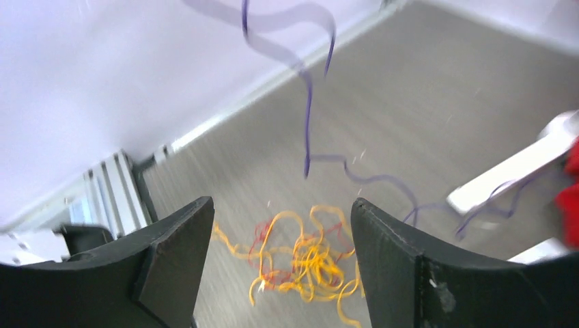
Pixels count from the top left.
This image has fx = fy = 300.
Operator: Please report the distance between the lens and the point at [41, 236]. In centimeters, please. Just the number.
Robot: 30.6
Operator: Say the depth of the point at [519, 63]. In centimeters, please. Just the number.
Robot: 48.4
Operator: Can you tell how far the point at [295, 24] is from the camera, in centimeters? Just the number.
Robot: 64.7
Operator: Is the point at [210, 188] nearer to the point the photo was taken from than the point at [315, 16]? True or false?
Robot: true
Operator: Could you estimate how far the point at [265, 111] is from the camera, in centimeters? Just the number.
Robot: 57.6
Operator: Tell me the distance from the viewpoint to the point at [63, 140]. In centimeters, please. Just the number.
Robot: 53.9
